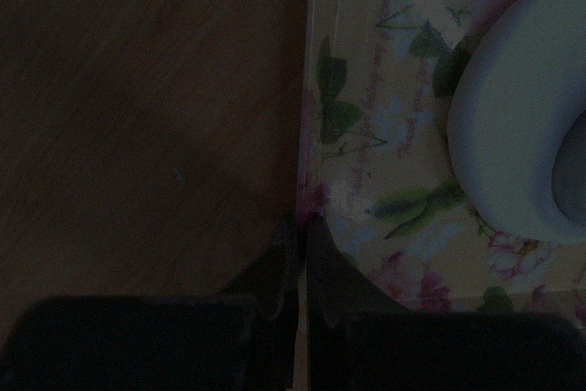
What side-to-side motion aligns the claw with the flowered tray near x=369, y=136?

24 millimetres to the right

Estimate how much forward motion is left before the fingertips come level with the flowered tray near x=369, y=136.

Roughly 20 millimetres

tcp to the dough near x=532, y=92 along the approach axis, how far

Roughly 26 millimetres

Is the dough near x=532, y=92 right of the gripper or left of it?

Right

